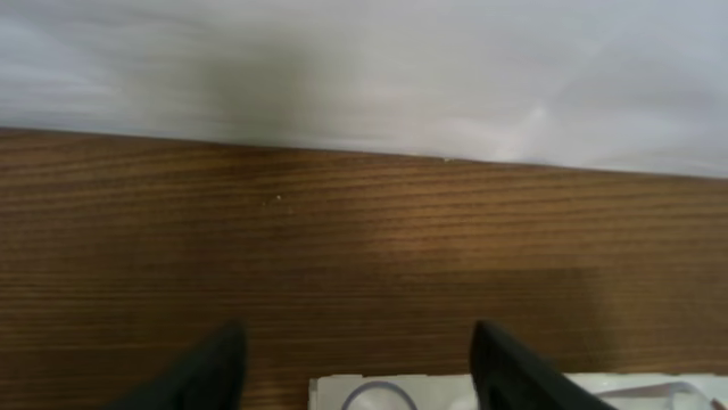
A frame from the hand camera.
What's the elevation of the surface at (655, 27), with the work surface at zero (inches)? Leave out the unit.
4.5
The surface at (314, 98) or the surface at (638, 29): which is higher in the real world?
surface at (638, 29)
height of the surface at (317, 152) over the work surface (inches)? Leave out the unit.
0.0
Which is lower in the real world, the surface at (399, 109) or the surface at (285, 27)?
surface at (399, 109)
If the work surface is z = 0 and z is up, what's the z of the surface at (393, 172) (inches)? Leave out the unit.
0.0
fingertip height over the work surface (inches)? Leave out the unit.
4.3
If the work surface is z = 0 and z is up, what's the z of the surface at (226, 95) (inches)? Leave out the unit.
1.6
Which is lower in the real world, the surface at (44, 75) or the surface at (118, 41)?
surface at (44, 75)
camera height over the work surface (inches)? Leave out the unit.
8.3
